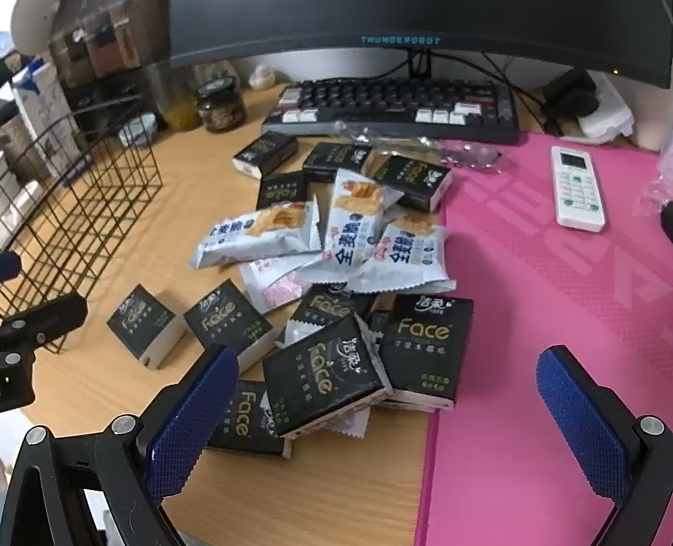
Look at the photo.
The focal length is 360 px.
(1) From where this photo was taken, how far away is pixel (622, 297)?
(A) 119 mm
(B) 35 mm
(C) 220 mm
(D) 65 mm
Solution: (C) 220 mm
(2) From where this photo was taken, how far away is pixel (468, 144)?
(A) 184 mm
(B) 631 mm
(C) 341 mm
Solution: (C) 341 mm
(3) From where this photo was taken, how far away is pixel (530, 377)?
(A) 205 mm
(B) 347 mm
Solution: (A) 205 mm
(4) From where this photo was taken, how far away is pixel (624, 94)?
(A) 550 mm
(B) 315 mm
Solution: (B) 315 mm
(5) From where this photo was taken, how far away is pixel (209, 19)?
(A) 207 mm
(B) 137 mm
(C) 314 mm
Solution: (C) 314 mm
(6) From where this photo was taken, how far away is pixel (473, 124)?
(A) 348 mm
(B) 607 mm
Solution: (A) 348 mm
